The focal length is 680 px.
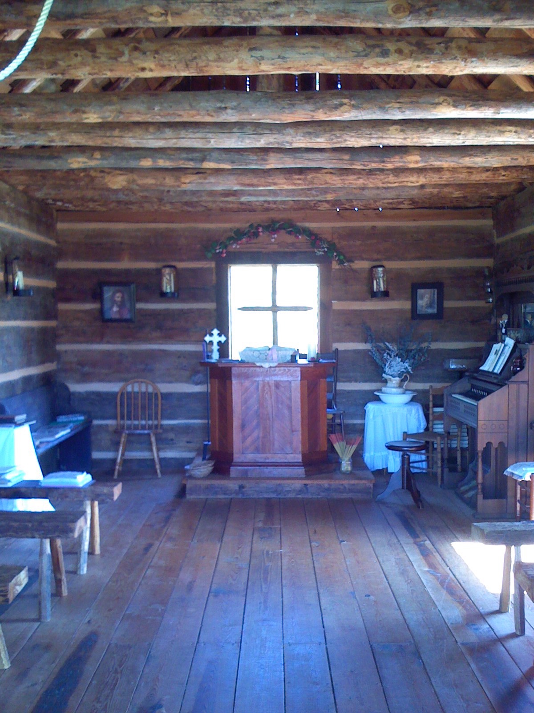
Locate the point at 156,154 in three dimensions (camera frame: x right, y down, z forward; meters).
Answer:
(-0.91, -1.67, 5.59)

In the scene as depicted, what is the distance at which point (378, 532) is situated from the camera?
213 inches

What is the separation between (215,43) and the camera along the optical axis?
154 inches

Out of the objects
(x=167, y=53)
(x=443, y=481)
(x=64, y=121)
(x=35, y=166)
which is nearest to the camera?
(x=167, y=53)

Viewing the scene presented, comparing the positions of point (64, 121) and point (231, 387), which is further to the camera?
point (231, 387)

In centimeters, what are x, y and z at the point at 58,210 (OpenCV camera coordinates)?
(-235, -164, 762)

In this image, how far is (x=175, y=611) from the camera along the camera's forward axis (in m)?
3.96

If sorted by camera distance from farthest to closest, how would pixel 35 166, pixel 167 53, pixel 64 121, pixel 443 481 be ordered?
pixel 443 481
pixel 35 166
pixel 64 121
pixel 167 53

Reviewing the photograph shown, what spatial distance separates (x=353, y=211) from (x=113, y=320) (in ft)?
9.79

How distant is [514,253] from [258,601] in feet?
14.8

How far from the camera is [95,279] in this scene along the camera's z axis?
7711mm

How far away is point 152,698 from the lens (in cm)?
302

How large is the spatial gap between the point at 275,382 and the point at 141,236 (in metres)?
2.50

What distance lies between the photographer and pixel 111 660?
3375 millimetres

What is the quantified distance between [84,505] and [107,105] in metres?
2.67

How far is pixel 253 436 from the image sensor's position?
655cm

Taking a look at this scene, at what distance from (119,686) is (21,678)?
483mm

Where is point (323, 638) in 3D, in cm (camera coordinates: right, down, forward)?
(30, 150, 360)

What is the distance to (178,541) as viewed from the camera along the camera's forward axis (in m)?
5.21

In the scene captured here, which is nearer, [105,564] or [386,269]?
[105,564]

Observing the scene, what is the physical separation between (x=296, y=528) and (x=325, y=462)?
4.53 ft

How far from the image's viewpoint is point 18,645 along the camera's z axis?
3543 mm

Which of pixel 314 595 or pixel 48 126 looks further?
pixel 48 126
